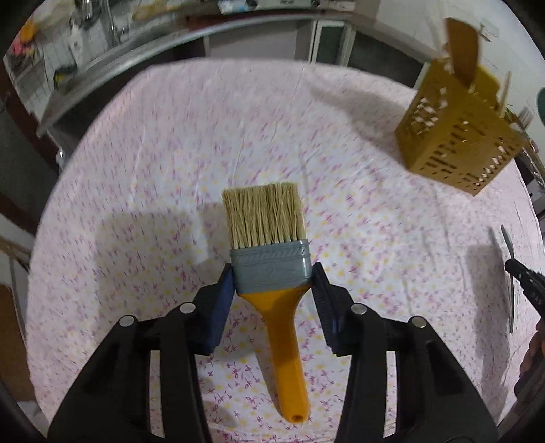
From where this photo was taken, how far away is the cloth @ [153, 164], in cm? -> Depth: 19.9 centimetres.
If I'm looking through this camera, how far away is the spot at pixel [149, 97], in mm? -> Maybe 258 millimetres.
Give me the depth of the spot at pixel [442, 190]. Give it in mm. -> Roughly 208 millimetres from the viewpoint.
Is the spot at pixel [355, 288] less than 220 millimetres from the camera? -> yes
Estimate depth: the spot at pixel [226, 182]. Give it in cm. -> Estimated at 19.2 centimetres.
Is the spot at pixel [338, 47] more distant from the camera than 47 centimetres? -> yes
